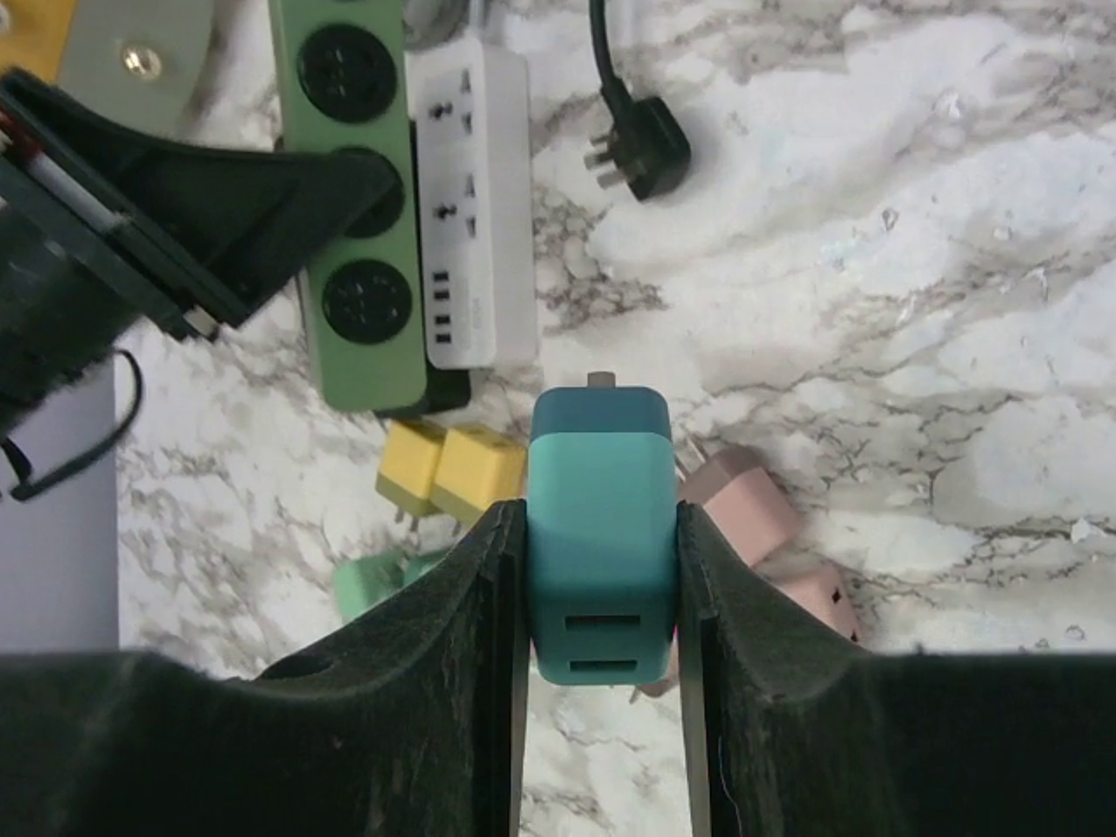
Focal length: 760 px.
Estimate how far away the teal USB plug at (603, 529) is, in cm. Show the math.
Actual span ≈ 2.6 cm
Endpoints: (527, 529), (673, 529)
Span in pixels = 673 − 527 = 146 px
Distance = focal length × actual span / span in pixels = 760 × 2.6 / 146 = 13.5 cm
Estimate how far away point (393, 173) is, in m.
0.302
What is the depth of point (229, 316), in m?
0.274
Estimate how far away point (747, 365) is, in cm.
32.9
